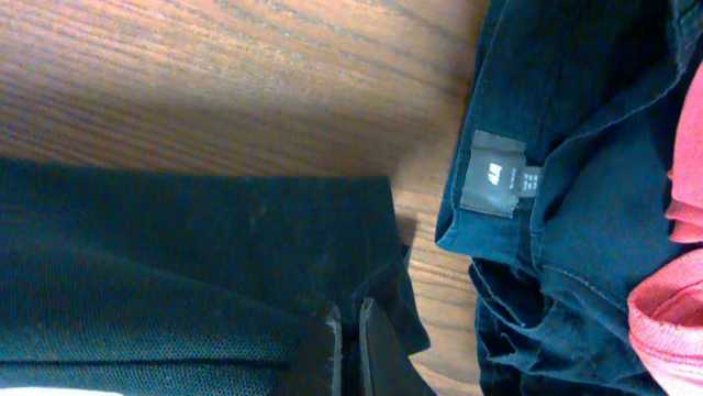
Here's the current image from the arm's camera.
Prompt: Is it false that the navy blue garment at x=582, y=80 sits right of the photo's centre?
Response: No.

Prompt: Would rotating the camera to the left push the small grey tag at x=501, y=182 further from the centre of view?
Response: Yes.

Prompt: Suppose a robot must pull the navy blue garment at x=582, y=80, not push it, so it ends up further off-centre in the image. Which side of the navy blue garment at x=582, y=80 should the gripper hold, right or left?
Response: Right.

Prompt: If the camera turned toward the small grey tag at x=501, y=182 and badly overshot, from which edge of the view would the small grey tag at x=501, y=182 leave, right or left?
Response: Left.

